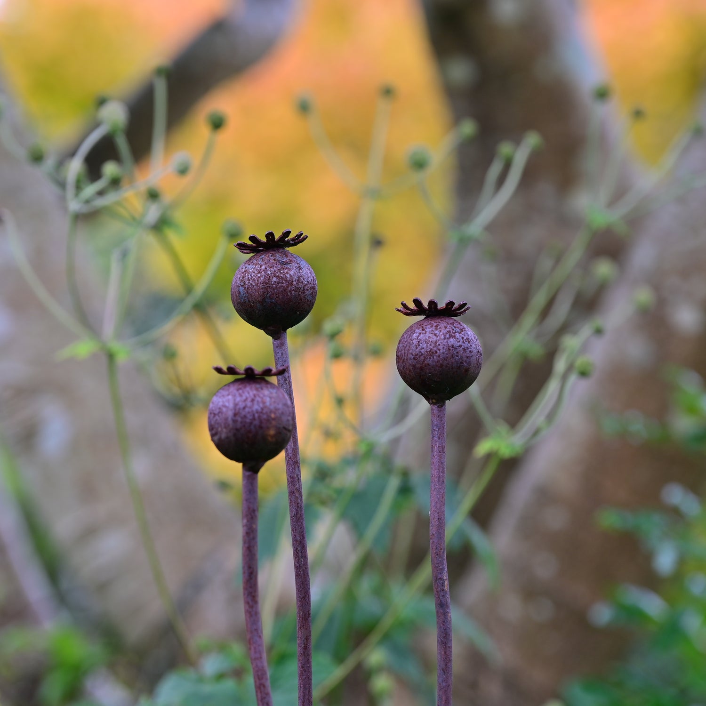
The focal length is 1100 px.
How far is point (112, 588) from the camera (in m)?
0.785
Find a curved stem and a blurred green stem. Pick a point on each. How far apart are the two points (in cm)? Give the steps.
Curved stem: at (142, 512), depth ≈ 54.7 cm
Blurred green stem: at (365, 252), depth ≈ 57.7 cm
Gap in the image plane ≈ 17.2 cm
Depth gap = 57.7 − 54.7 = 3.0 cm
Straight-line distance = √(gap in the image plane² + depth gap²) = √(17.2² + 3.0²) = 17.5 cm
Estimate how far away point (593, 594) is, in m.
0.792
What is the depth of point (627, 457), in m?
0.789
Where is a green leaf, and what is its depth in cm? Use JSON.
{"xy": [474, 634], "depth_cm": 56.7}
